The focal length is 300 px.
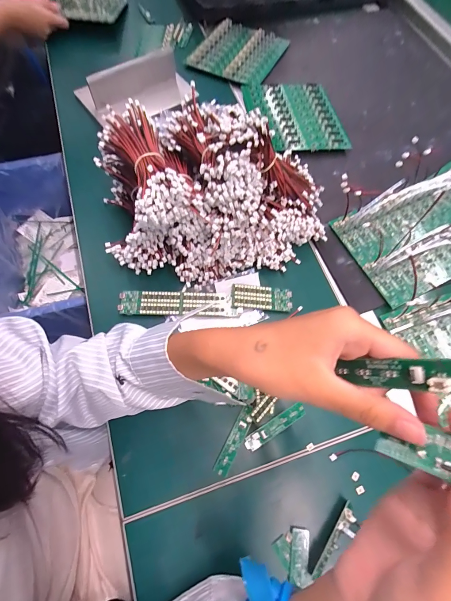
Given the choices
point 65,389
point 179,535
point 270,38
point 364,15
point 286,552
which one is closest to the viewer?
point 65,389

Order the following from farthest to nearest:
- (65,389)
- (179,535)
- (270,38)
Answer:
(270,38) → (179,535) → (65,389)

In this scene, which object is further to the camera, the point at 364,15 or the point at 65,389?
the point at 364,15

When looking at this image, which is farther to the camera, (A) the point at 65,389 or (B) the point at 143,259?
(B) the point at 143,259

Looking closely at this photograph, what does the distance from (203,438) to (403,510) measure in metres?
0.227

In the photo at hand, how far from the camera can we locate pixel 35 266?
2.491 ft

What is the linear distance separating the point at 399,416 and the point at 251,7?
3.022 ft

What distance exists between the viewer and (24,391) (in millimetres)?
251

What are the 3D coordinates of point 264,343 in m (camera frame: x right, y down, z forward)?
(0.023, 0.026, 0.180)

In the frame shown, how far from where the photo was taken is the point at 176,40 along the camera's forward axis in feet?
2.120

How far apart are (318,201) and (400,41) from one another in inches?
23.76

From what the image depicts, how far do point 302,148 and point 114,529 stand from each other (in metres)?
0.673

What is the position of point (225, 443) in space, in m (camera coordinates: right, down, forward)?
(0.000, 0.172, 0.359)

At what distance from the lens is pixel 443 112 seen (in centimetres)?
60.5

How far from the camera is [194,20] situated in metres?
0.660

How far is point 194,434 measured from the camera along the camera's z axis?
1.186 feet

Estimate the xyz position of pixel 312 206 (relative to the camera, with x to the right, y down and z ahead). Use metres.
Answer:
(0.127, -0.137, 0.436)

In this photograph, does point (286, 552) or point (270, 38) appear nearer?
point (286, 552)

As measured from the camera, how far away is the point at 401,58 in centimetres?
67.2

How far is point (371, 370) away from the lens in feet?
0.587

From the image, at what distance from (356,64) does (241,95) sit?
0.274 meters

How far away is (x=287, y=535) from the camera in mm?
326

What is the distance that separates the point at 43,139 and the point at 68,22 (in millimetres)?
285
